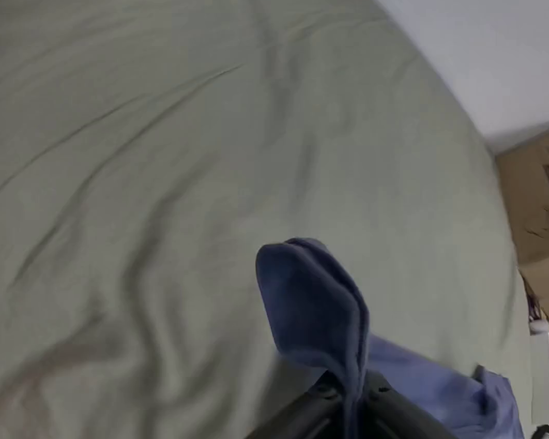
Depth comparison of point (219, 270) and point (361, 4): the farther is point (361, 4).
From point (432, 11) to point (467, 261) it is 87.2 centimetres.
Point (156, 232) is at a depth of 19.4 centimetres.
